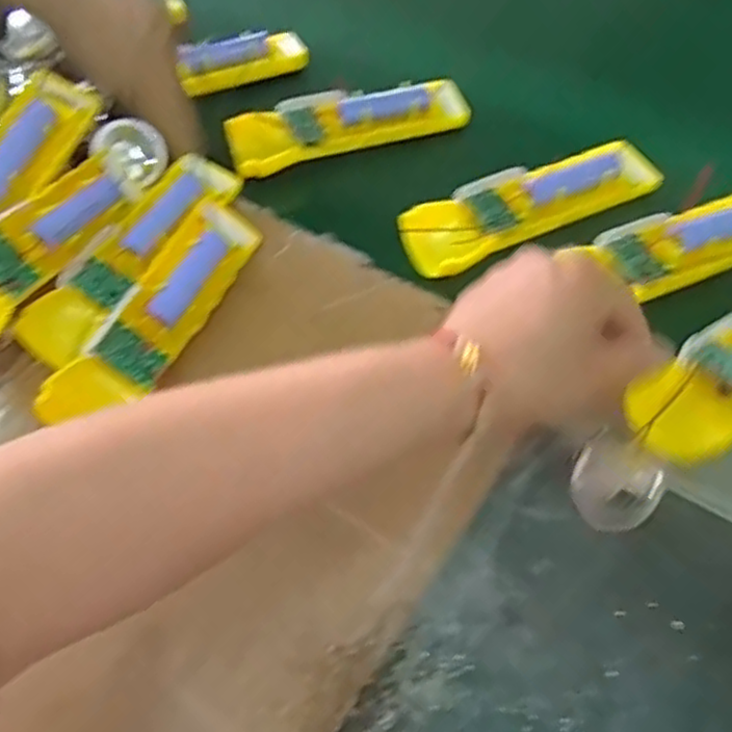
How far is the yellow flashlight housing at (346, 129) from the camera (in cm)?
51.9
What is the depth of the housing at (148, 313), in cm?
42.3
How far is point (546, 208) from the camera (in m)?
0.446
